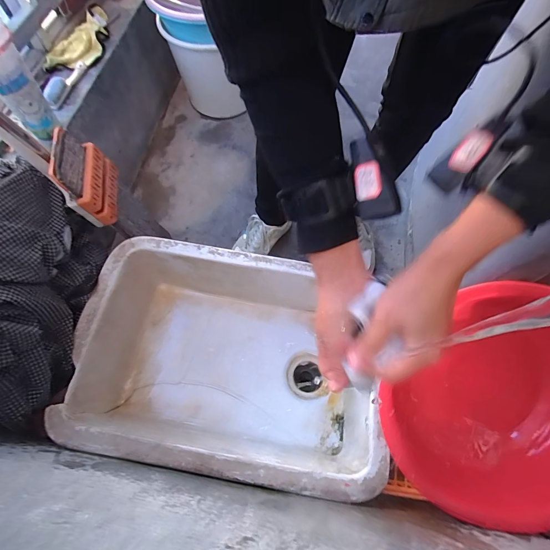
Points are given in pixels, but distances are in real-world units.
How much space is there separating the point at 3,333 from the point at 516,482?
32.53 inches

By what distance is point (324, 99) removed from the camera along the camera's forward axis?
0.272 meters

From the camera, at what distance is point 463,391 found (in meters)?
0.641

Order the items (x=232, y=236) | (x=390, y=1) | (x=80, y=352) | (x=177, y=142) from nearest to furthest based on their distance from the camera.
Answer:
(x=390, y=1)
(x=80, y=352)
(x=232, y=236)
(x=177, y=142)

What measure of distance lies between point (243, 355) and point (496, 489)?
0.521m

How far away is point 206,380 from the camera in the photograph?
716mm

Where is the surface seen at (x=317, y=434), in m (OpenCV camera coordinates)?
(0.090, 0.338, 0.669)

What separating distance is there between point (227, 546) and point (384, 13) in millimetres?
581

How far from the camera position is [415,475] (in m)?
0.497

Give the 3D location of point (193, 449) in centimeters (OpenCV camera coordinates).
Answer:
(-13.3, 28.7, 51.7)

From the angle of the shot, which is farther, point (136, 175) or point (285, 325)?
point (136, 175)

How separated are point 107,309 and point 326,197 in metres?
0.525

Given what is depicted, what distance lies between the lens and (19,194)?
1.668ft

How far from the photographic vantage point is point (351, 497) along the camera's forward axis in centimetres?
49.5

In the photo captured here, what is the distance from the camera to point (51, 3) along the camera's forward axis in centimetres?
69.3

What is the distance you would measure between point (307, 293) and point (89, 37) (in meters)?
0.833

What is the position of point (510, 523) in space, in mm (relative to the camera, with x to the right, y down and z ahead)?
(359, 378, 480)

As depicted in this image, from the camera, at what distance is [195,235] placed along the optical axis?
0.925 meters

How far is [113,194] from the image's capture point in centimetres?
63.8

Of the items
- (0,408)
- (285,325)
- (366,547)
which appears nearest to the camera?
(366,547)

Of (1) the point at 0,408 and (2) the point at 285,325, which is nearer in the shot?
(1) the point at 0,408

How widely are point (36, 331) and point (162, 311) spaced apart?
28.0 cm

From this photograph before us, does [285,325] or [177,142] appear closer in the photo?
[285,325]
